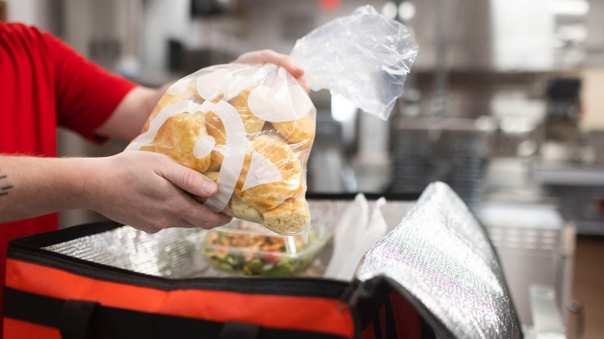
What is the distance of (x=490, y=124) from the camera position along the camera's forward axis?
4328 mm

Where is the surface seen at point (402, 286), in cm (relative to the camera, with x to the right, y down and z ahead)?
(9, 10, 42)

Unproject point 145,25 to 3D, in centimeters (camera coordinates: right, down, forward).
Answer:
(-108, -100, 327)

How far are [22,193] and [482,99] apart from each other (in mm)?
4454

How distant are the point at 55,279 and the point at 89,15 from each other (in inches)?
82.7

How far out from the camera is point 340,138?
372 cm

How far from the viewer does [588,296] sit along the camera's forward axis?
2961 mm

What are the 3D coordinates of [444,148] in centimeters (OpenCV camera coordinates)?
(67, -10, 221)

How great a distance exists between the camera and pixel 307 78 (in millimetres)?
768

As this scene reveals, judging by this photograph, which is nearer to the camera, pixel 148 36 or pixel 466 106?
pixel 148 36

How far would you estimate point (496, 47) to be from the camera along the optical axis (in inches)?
165

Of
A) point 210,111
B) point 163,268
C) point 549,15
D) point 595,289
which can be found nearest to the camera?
point 210,111

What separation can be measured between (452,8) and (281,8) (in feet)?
5.58

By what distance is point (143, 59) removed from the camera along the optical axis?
9.84ft

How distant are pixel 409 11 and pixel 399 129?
7.26 feet

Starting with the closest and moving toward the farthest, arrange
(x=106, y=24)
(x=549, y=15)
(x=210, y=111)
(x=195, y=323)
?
(x=195, y=323) < (x=210, y=111) < (x=106, y=24) < (x=549, y=15)

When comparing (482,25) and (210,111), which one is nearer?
(210,111)

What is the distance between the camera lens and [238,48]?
4.85 meters

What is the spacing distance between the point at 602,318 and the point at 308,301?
9.39 ft

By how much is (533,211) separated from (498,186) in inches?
38.8

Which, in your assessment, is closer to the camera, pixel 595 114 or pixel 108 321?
pixel 108 321

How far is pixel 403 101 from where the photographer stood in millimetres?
3932

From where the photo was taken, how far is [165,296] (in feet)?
1.62
